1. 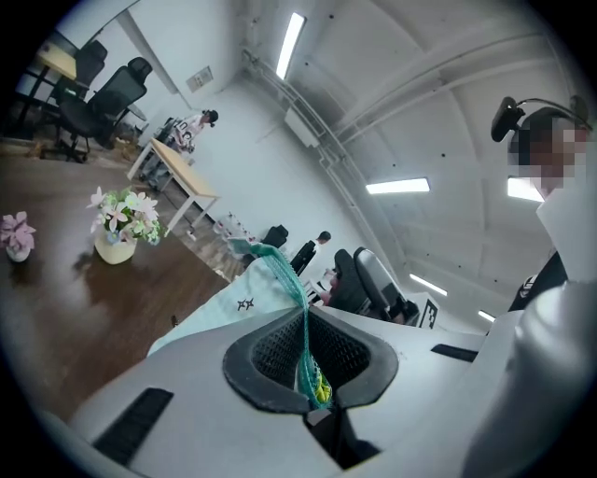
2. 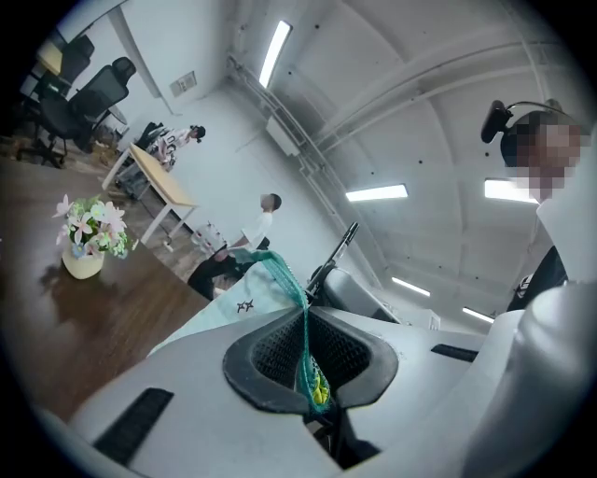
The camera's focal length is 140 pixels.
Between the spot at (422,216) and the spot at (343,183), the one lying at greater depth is the spot at (343,183).
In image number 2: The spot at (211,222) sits 2.9 metres from the camera.
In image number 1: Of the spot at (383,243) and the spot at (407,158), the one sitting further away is the spot at (383,243).
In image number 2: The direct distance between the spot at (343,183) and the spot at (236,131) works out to 3.1 metres.
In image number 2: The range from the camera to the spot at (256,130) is 2.9 metres.
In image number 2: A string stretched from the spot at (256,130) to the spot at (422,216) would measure 4.4 metres.
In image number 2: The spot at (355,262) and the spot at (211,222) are 4.5 metres apart.
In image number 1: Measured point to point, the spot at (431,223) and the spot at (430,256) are 1.4 metres apart.
